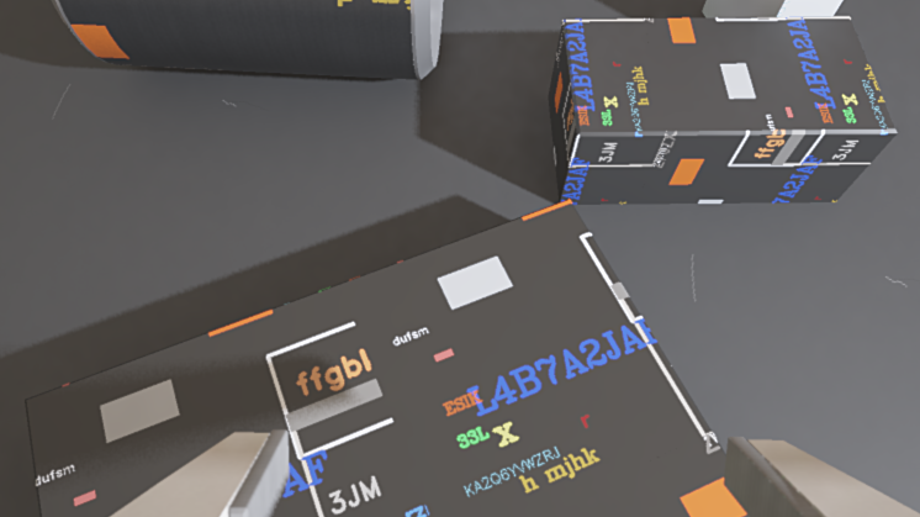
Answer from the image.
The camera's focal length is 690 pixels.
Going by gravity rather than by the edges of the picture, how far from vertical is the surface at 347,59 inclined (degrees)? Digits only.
15
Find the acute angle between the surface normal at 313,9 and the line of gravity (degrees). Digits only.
77
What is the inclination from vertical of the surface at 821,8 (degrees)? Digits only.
0
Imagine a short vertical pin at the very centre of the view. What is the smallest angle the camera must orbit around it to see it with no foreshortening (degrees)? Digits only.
61
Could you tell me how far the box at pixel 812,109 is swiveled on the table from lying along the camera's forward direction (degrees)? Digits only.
87
